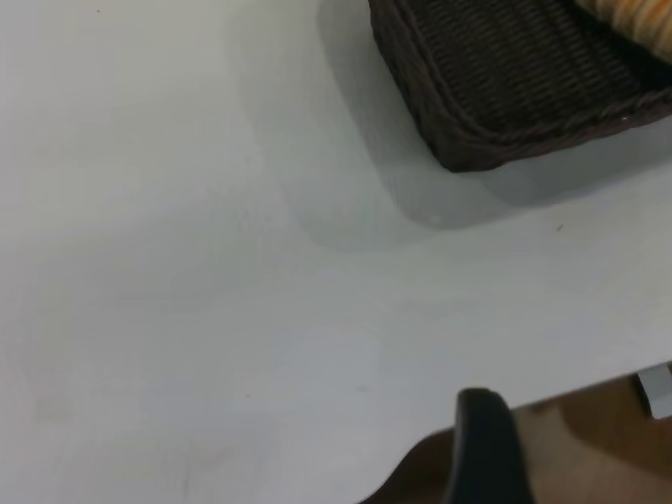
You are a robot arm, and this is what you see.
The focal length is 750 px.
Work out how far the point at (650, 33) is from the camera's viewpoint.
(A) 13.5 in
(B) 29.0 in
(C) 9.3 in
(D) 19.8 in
(D)
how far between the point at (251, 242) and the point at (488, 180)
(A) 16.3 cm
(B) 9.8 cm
(A)
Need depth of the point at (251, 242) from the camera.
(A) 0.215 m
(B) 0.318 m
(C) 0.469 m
(C)
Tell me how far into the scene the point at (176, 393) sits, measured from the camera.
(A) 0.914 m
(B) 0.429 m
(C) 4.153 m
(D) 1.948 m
(B)
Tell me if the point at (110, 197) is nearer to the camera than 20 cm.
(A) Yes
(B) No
(B)
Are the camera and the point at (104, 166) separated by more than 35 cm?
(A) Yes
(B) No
(A)
